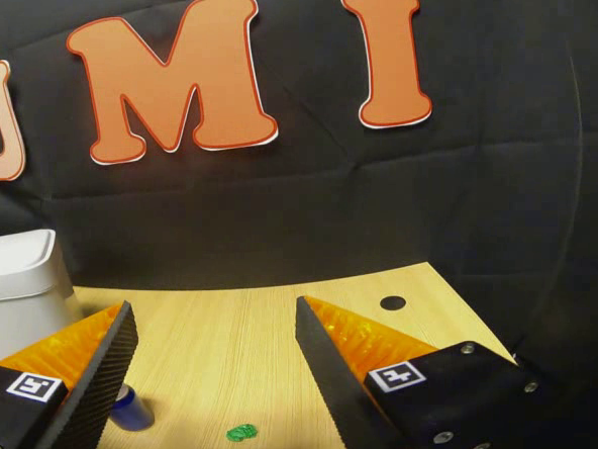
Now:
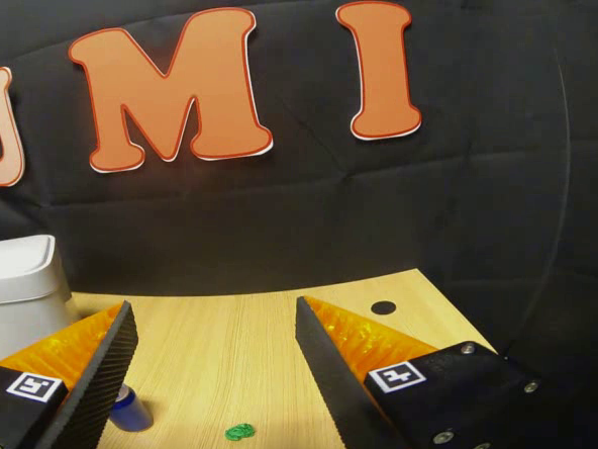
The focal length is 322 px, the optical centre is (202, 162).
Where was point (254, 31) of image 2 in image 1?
[256, 18]
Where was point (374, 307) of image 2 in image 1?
[383, 302]
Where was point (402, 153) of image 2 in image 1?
[412, 142]
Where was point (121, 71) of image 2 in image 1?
[121, 61]
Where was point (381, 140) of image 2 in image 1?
[390, 128]
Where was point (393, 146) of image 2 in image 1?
[403, 135]
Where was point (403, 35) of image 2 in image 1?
[411, 21]
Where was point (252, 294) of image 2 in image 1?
[258, 289]
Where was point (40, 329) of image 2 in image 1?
[41, 326]
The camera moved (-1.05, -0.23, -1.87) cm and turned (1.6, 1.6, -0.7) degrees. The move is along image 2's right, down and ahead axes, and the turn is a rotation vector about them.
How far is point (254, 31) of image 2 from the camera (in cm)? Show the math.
Same point in image 1: (256, 18)
Lens distortion: too large to triangulate
Depth by eye ≈ 57.3 cm
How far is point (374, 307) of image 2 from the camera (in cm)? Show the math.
Same point in image 1: (383, 302)
Lens distortion: too large to triangulate
Depth by eye ≈ 52.7 cm
